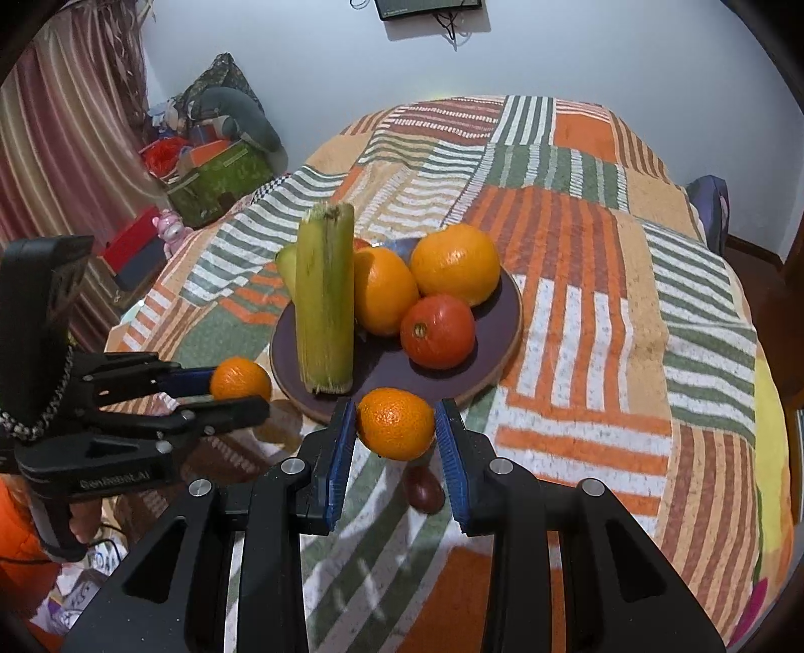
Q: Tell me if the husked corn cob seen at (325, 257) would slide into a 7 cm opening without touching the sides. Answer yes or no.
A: Yes
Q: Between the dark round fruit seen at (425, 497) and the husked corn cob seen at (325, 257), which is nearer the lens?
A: The dark round fruit is closer to the camera.
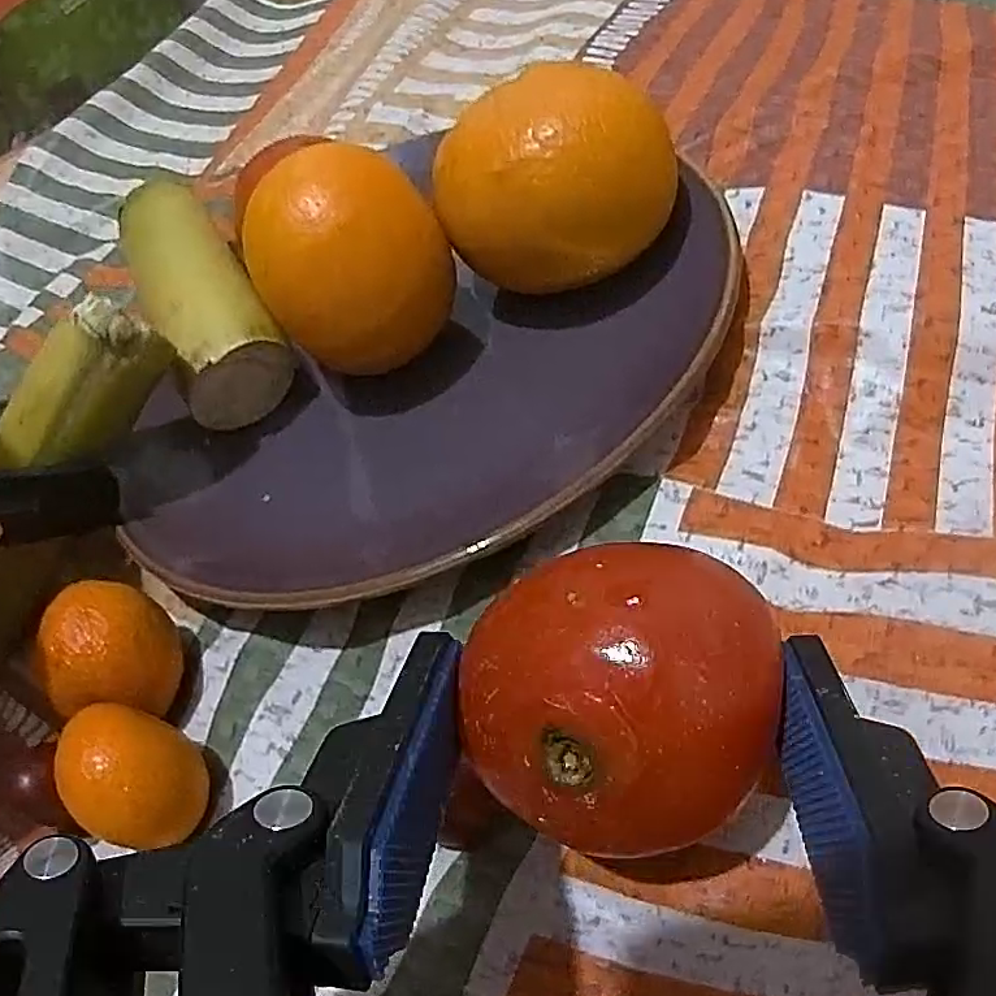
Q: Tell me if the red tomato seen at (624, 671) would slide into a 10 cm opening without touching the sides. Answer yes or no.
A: Yes
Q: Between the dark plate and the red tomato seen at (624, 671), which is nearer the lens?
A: The red tomato is closer to the camera.
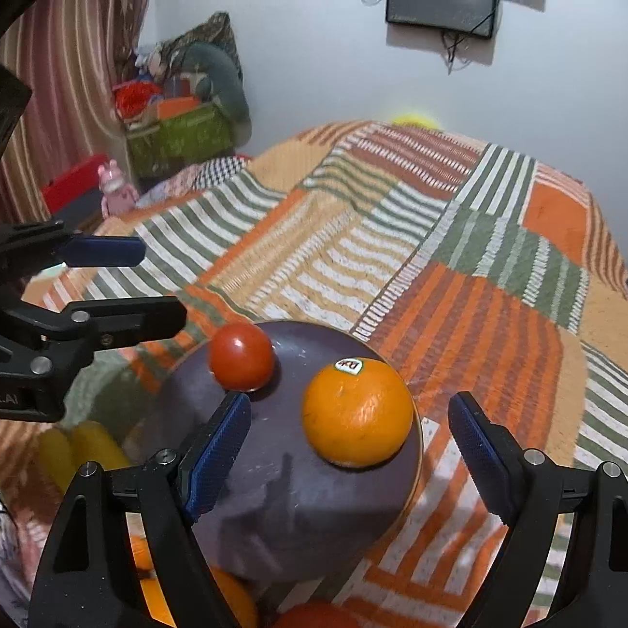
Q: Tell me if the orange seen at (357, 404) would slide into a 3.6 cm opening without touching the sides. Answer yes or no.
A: No
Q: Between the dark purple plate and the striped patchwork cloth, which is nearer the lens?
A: The dark purple plate is closer to the camera.
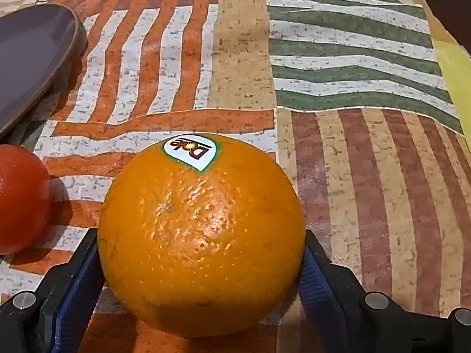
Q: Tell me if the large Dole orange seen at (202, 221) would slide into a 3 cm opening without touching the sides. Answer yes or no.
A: No
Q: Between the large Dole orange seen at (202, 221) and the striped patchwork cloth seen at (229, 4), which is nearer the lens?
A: The large Dole orange is closer to the camera.
